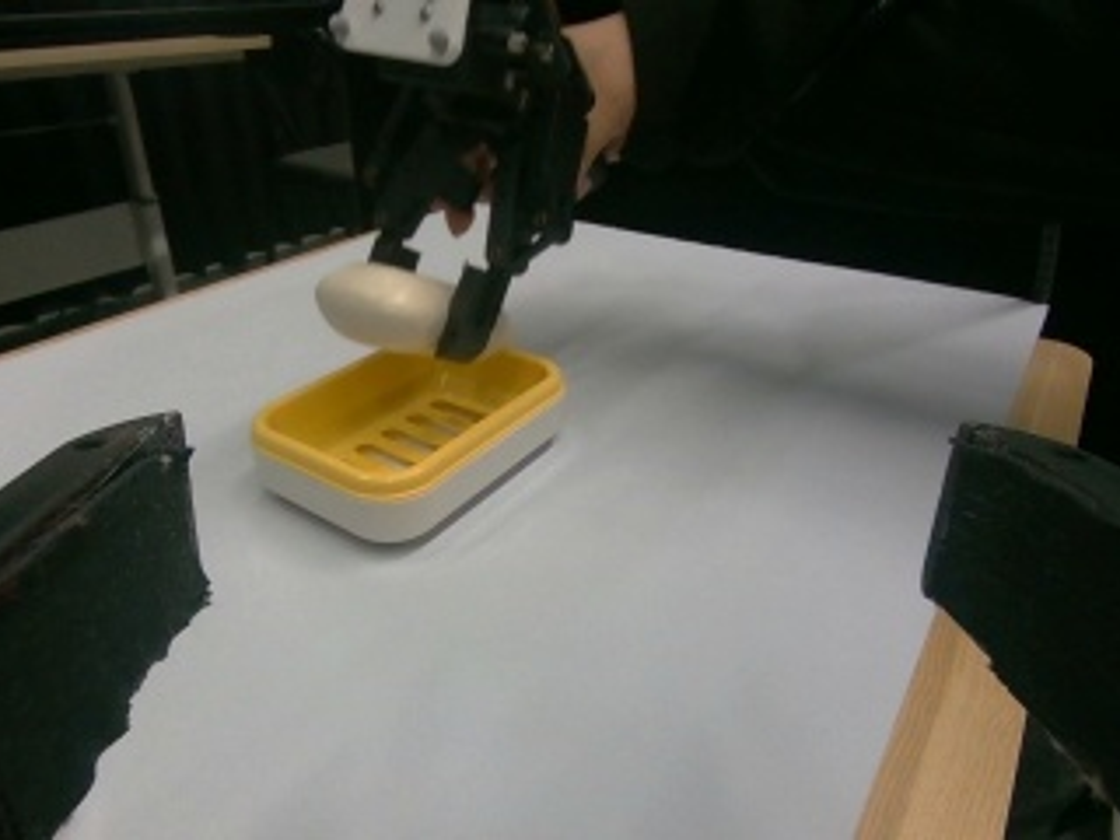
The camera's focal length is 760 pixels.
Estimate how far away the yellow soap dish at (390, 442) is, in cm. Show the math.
Physical span ~ 13.6 cm
Opposite edges: (290, 497), (556, 364)
Apparent span = sqrt((556 - 290)**2 + (497 - 364)**2) = 297 px
Distance = focal length * physical span / apparent span = 760 * 13.6 / 297 = 34.8 cm
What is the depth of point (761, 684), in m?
0.243
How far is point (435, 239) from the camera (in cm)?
67.3
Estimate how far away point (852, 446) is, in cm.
36.6
